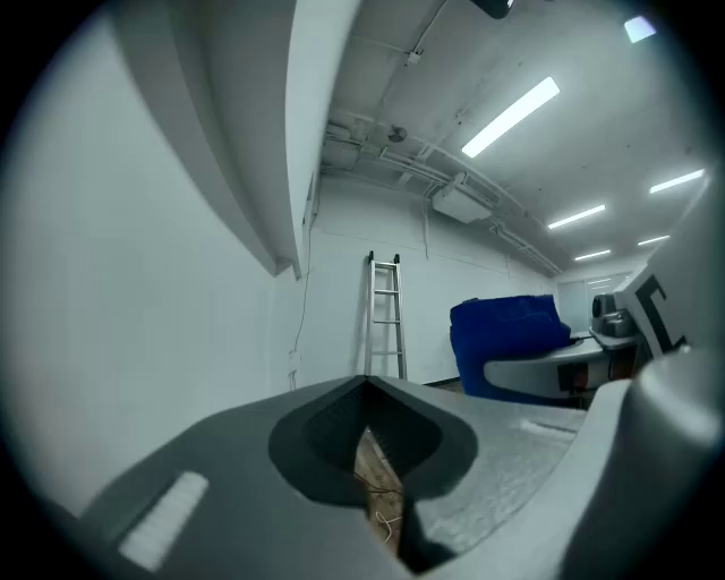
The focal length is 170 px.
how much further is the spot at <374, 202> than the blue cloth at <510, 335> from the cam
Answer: 2.19 meters
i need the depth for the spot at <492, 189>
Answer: 2.00 meters
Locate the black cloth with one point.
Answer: This image doesn't seem to have a black cloth in it.
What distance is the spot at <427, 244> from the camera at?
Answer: 2.59 meters
